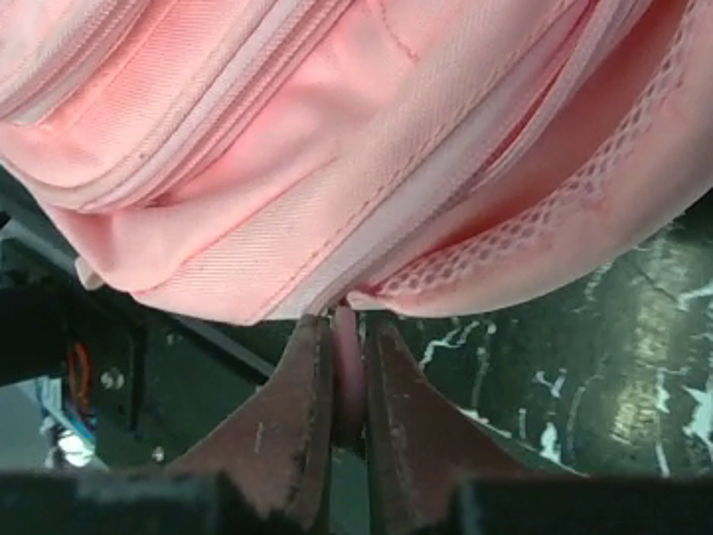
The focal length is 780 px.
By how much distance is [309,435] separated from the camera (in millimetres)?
90

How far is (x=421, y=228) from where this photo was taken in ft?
0.504

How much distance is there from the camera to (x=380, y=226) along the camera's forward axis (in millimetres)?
151

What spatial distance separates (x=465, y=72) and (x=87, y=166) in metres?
0.097

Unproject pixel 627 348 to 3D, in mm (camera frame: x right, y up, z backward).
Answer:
(86, -26, -248)

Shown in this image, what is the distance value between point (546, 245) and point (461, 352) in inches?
5.79

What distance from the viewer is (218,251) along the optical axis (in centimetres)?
17.2

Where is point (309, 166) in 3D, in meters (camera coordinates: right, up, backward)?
(-0.010, 0.021, -0.158)

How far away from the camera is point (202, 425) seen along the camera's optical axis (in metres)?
0.427

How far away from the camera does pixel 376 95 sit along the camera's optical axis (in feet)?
0.489

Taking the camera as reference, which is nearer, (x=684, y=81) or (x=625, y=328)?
(x=684, y=81)

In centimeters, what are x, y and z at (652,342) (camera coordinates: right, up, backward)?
(9.2, -2.3, -24.1)

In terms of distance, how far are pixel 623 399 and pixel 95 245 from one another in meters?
0.169

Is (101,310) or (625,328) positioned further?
(101,310)

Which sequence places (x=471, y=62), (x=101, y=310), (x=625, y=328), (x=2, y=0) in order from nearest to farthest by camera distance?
(x=471, y=62) < (x=2, y=0) < (x=625, y=328) < (x=101, y=310)

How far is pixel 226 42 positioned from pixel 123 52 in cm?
3.1

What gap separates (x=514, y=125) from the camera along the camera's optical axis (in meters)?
0.146

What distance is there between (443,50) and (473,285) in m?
0.048

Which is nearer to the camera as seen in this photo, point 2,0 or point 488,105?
point 488,105

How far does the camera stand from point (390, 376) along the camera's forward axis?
0.110 metres

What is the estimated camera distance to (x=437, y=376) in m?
0.308

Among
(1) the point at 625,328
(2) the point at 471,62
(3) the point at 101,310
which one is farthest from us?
(3) the point at 101,310

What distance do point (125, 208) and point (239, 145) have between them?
3.9 centimetres
